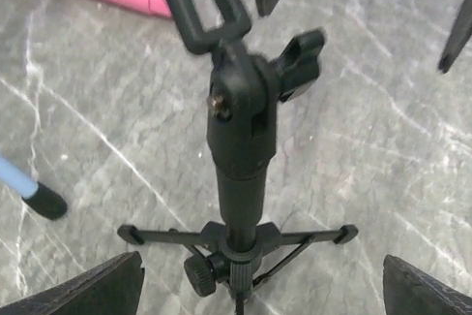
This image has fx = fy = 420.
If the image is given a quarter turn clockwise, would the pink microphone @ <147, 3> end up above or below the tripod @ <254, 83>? above
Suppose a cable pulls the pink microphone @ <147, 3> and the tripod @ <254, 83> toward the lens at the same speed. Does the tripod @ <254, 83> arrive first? yes
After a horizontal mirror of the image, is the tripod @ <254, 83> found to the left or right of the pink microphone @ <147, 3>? left
